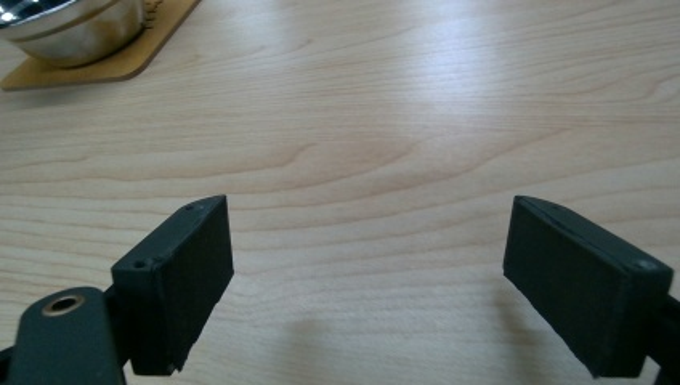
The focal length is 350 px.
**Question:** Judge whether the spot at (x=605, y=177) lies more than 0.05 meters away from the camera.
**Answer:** Yep.

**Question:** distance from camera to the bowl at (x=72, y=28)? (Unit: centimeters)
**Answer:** About 23.3 centimeters from the camera.

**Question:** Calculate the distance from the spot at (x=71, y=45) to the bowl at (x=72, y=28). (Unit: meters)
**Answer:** Close to 0.016 meters.

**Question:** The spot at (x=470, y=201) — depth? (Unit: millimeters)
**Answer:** 131 millimeters or so.

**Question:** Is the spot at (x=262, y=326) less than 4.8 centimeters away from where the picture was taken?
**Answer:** Nope.

